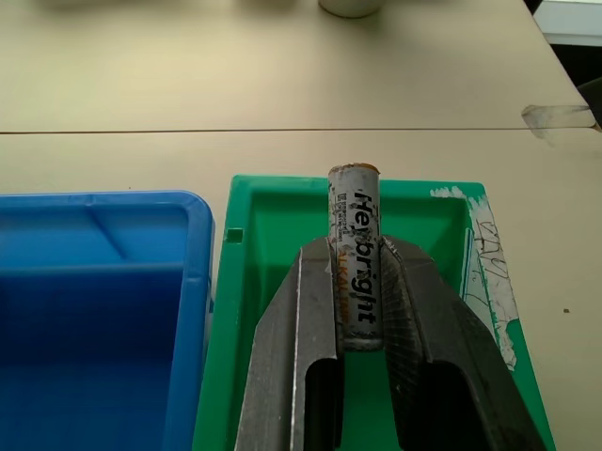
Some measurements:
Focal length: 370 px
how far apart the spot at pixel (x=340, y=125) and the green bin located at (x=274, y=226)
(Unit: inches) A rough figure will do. 6 inches
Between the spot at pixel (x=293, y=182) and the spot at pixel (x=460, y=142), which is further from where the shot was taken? The spot at pixel (x=460, y=142)
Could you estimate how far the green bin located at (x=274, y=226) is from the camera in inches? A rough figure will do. 7 inches
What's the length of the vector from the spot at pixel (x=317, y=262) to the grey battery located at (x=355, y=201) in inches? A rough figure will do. 1 inch
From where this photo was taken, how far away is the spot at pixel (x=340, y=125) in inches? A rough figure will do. 12 inches
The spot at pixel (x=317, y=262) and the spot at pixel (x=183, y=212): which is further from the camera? The spot at pixel (x=183, y=212)
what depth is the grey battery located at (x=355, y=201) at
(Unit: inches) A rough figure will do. 4 inches
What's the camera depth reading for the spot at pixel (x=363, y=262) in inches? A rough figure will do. 3 inches
